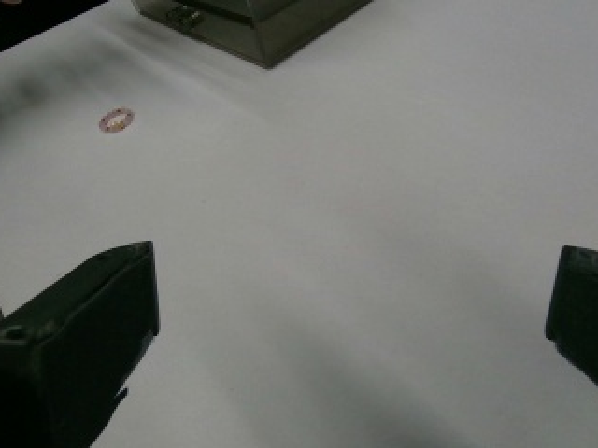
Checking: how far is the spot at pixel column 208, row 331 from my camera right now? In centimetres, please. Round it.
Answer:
18 cm.
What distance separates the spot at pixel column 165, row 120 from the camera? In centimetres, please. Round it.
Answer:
30 cm.
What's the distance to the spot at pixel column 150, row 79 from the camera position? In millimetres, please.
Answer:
345 mm.
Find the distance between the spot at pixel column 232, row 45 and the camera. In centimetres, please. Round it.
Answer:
33 cm.
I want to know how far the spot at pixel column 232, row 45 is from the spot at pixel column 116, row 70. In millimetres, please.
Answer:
122 mm.
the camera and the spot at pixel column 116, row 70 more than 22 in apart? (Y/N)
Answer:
N.
